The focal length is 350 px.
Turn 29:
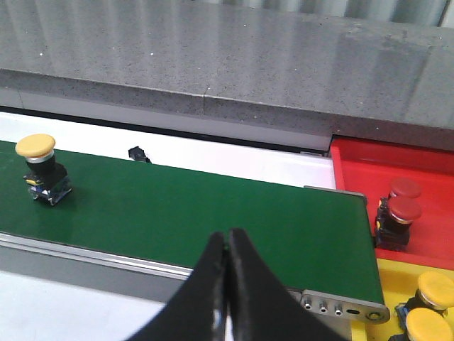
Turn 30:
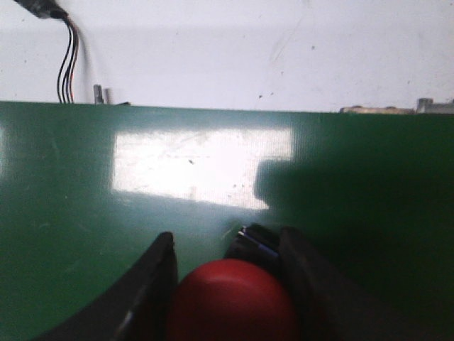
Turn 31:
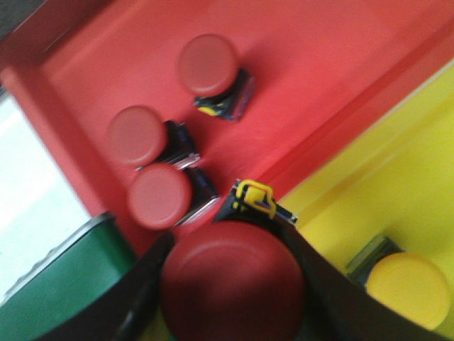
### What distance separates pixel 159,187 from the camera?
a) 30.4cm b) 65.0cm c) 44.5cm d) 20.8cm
d

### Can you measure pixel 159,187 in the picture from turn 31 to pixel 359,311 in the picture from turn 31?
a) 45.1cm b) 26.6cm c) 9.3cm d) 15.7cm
d

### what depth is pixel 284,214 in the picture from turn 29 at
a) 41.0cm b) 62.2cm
a

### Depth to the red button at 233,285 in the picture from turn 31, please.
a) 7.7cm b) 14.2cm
a

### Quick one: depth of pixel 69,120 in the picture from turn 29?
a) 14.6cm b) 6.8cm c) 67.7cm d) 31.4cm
c

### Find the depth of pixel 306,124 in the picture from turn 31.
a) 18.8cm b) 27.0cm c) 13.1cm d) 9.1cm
b

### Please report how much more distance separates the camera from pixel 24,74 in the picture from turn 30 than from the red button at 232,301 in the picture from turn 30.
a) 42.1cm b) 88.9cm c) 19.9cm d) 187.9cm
c

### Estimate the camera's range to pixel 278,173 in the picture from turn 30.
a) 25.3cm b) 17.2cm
b

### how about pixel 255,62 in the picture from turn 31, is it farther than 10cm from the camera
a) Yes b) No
a

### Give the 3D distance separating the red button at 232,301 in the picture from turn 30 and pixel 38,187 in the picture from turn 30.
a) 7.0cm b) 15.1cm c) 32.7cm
b

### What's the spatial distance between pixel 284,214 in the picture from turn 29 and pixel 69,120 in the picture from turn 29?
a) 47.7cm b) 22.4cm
a

